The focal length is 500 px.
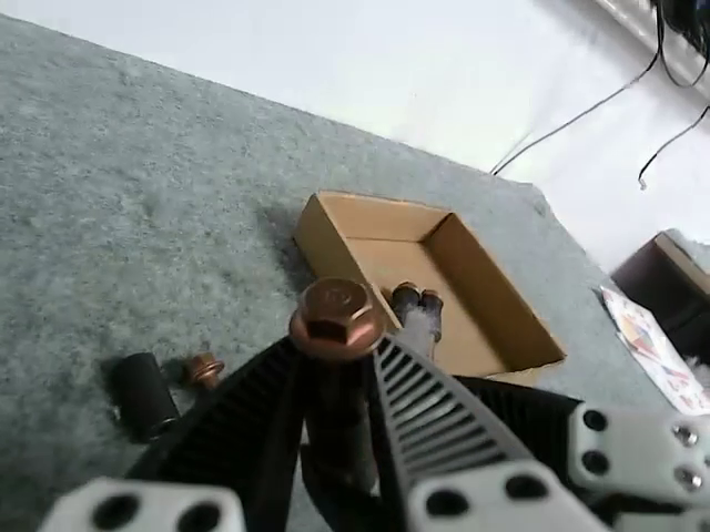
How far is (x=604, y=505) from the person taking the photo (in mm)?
103

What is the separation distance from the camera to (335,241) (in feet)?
1.01

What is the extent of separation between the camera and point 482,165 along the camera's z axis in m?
0.68

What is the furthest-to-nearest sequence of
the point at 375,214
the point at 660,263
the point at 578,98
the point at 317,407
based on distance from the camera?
the point at 660,263 > the point at 578,98 > the point at 375,214 > the point at 317,407

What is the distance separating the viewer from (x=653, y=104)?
2.325ft

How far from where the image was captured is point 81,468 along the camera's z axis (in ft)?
0.58

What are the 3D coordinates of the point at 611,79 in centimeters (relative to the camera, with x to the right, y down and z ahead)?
(32.8, -24.0, 63.8)

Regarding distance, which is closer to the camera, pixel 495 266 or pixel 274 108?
pixel 495 266

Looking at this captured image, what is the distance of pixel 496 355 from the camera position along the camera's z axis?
0.38m

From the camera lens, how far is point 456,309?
391 millimetres

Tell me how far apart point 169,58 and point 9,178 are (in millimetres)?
215

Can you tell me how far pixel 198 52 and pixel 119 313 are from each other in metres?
0.28

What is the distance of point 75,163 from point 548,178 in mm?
656

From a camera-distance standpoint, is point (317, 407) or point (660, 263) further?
point (660, 263)

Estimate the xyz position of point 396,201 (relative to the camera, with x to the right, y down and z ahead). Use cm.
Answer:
(3.2, -5.0, 37.5)

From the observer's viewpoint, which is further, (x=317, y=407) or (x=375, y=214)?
(x=375, y=214)

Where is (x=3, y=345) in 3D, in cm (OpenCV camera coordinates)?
(-13.4, 3.0, 19.1)

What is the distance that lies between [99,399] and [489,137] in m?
0.57

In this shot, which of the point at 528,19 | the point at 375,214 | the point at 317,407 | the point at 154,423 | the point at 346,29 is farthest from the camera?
the point at 528,19

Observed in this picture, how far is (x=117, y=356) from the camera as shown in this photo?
212 mm

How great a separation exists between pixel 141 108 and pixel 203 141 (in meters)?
0.05

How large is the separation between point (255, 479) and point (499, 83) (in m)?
0.58

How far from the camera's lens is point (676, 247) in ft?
3.29
